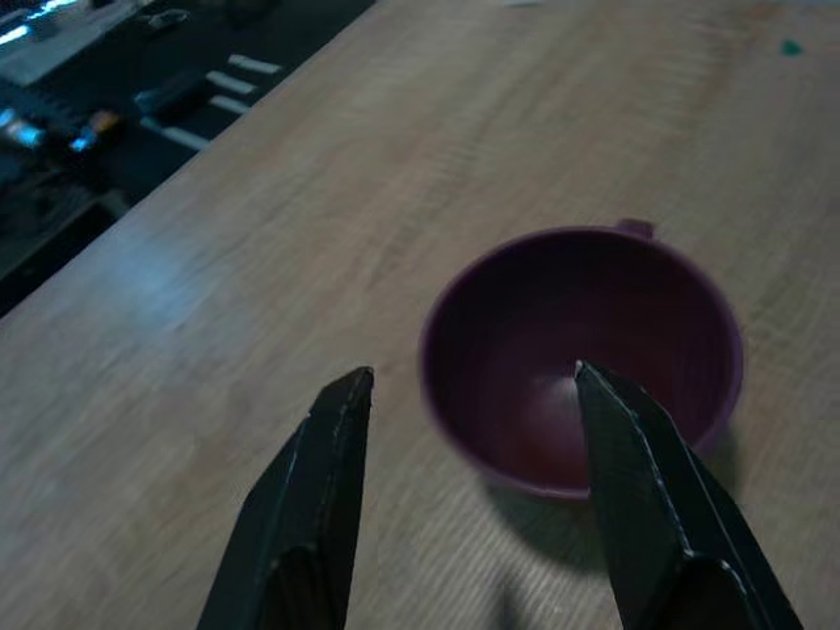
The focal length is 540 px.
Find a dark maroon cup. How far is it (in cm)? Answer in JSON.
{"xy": [512, 344], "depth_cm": 23.1}
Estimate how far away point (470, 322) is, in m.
0.222
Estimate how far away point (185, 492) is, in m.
0.251
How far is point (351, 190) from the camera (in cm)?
35.1
